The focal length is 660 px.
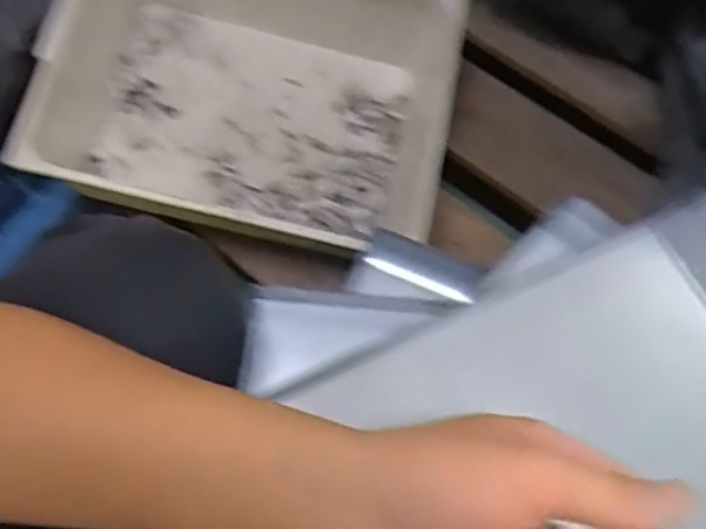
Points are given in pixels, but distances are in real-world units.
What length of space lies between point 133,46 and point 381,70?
10.52 inches

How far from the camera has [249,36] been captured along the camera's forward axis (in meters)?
0.714

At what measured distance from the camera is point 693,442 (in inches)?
15.23

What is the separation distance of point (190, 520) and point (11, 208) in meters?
0.513

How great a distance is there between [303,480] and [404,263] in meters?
0.247

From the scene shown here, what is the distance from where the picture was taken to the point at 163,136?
2.225 feet

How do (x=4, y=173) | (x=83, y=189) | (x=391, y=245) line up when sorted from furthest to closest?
(x=4, y=173)
(x=83, y=189)
(x=391, y=245)

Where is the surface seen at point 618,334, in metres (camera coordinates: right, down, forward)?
(0.150, 0.040, 0.387)

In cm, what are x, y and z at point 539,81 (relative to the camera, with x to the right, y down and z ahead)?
(20.4, -20.2, 73.5)

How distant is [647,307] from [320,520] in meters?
0.238

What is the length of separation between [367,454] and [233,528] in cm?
5.7

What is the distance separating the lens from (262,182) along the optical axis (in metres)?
0.684

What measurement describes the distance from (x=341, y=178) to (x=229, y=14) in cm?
21.6

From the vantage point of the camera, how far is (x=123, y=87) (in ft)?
2.194

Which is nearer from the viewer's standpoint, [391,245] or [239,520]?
[239,520]

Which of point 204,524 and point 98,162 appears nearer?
point 204,524

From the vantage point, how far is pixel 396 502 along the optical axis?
0.240 m

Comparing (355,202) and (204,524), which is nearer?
(204,524)

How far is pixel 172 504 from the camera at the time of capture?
0.254 metres

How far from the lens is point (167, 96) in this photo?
0.690 meters

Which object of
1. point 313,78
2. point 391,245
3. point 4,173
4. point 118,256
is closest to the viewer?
point 118,256

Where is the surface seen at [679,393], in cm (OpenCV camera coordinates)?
(18.4, 7.3, 38.7)

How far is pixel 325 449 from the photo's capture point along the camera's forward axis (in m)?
0.252
